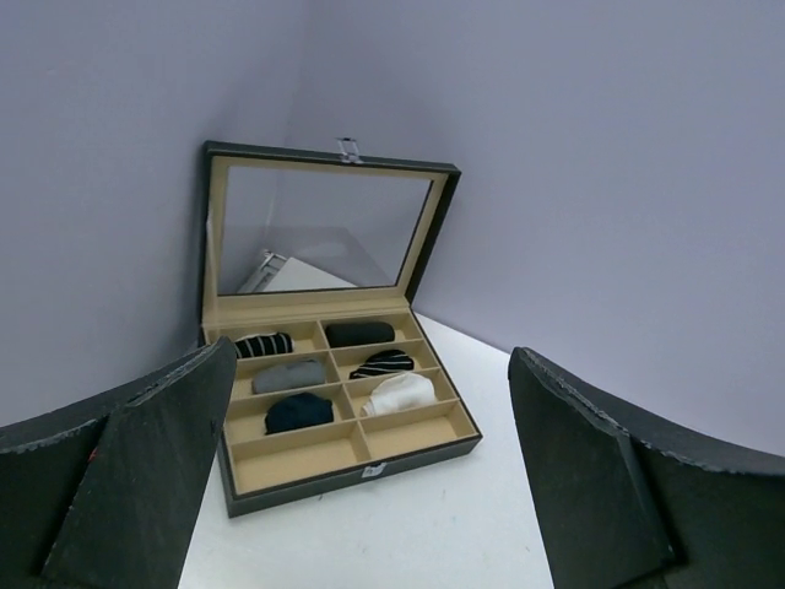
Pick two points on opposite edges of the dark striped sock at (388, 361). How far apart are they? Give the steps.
Actual size ≈ 8.4 cm
Edges: (358, 367), (410, 358)
Size in the image = sqrt((410 - 358)^2 + (367 - 358)^2) = 53 px
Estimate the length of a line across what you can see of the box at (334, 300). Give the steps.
Actual size ≈ 40.4 cm
Edges: (322, 153), (350, 485)
Size in the image = sqrt((350 - 322)^2 + (485 - 153)^2) = 333 px
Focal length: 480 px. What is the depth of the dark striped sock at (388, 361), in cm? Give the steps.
Depth = focal length * actual size / size in the image = 480 * 8.4 / 53 = 76.1 cm
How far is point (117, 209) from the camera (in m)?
0.418
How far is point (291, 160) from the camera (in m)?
0.551
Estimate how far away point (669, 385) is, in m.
0.826
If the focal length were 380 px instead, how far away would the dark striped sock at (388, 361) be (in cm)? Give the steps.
Depth = focal length * actual size / size in the image = 380 * 8.4 / 53 = 60.2 cm
